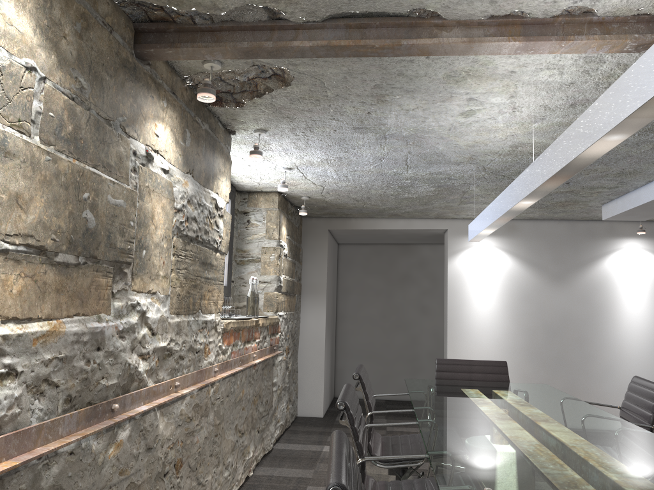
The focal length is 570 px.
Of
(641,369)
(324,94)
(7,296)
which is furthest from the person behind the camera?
(641,369)

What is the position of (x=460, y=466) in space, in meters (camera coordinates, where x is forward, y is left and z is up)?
(1.66, -0.39, -0.65)

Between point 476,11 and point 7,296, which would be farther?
point 476,11

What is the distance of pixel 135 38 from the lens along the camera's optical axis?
207cm

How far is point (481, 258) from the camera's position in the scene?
6021 millimetres

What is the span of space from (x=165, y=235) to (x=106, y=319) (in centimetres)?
57

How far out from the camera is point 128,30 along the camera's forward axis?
6.42ft

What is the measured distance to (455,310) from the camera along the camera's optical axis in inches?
236

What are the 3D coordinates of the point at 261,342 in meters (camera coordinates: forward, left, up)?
(4.14, 0.48, -0.72)

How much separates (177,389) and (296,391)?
3.67 metres

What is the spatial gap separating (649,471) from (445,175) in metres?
2.76

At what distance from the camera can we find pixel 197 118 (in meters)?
2.70

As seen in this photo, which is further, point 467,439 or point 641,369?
point 641,369

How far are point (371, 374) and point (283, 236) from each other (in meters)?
3.04

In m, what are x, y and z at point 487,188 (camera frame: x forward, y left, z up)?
(4.56, -1.29, 0.45)

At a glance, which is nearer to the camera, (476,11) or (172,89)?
(476,11)

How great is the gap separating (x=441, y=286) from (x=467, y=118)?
15.3ft

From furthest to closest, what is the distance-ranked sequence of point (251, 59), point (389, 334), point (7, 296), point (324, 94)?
point (389, 334) > point (324, 94) > point (251, 59) > point (7, 296)

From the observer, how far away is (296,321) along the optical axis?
5868mm

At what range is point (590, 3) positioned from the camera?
1.81 metres

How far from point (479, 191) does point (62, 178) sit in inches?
146

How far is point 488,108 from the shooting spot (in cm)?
277

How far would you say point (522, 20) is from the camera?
1915mm
